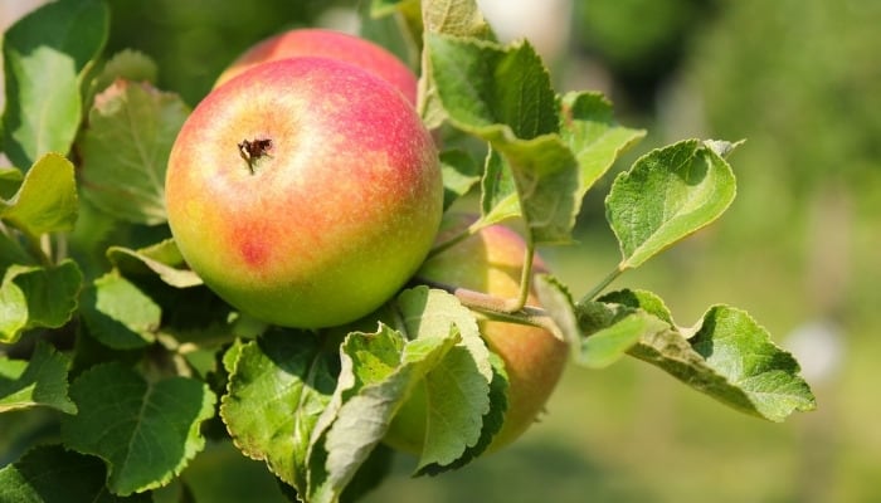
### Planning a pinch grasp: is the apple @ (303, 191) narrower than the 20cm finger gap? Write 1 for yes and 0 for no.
1

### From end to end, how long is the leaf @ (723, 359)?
approximately 6.2cm

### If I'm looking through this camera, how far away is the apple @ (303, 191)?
approximately 43.2cm

